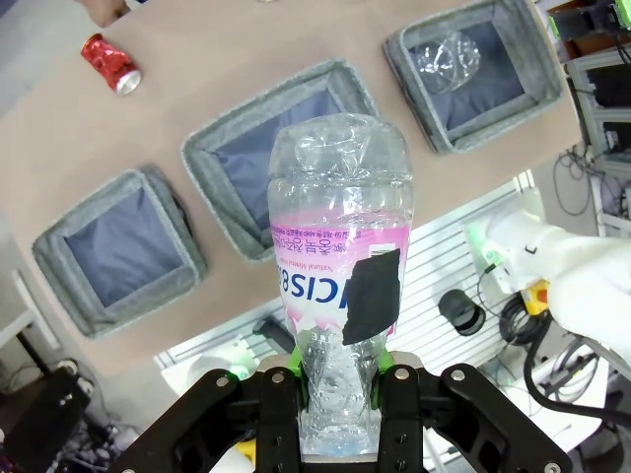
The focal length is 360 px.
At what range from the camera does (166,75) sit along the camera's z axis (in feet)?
1.710

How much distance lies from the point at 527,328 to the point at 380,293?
0.976 metres

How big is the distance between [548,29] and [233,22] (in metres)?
1.727

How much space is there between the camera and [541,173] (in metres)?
1.540

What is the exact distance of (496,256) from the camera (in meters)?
0.767

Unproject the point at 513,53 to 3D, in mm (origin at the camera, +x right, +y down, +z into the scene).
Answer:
(373, -365, 552)

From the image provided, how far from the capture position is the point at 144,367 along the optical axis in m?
1.655

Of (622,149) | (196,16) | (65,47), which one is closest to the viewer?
(196,16)

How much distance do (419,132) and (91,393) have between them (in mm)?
2012

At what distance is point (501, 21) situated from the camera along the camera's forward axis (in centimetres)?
52.8

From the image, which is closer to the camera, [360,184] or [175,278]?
[360,184]

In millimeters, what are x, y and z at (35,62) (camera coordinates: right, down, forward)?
(-1404, -890, 1184)

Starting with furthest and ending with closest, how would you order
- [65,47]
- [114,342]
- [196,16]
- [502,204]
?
[65,47] > [502,204] > [114,342] > [196,16]

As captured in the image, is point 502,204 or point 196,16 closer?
point 196,16

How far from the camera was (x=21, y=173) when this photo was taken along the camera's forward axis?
0.528 metres

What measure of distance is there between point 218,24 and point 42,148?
16.00 inches

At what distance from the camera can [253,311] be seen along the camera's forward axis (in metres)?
0.799

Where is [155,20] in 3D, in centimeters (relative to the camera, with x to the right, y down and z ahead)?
(-28.6, -38.7, 49.0)

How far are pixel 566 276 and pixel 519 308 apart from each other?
0.383 meters

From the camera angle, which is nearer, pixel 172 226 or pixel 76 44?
pixel 172 226

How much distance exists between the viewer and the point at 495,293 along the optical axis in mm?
841

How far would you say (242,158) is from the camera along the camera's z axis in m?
0.566

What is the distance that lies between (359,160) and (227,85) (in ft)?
1.717
